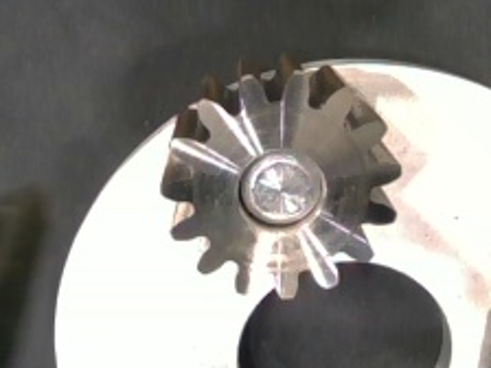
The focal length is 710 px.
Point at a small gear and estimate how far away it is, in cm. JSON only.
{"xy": [281, 165], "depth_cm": 11.5}
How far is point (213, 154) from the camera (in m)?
0.115
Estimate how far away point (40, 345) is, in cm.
17.7
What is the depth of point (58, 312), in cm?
16.8
